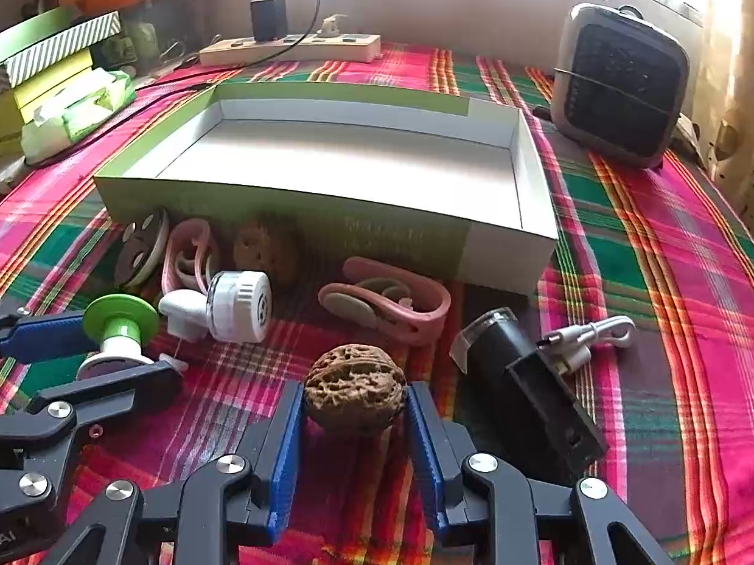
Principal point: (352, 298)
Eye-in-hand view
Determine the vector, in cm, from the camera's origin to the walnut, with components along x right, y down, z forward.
[0.1, 2.6, 10.1]
